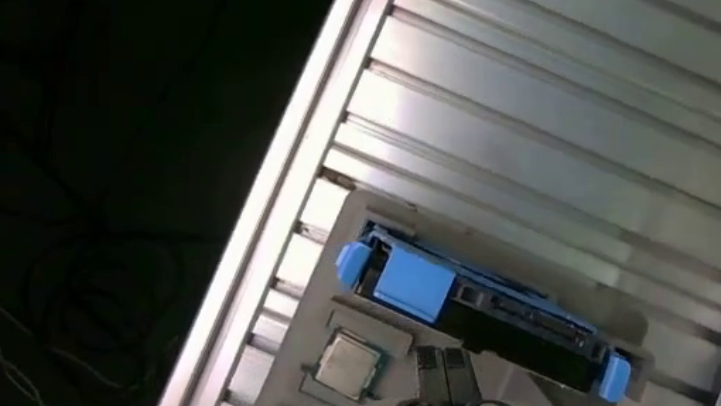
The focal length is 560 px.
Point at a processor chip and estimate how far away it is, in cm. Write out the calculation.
Position in the image: (349, 362)
Edges: (336, 391), (360, 341)
Span in pixels = √((360 − 336)² + (391 − 341)²) = 55 px
Actual span ≈ 3.4 cm
Distance = focal length × actual span / span in pixels = 560 × 3.4 / 55 = 34.6 cm
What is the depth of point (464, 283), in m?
0.218
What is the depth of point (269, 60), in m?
1.199
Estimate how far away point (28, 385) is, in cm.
116.1
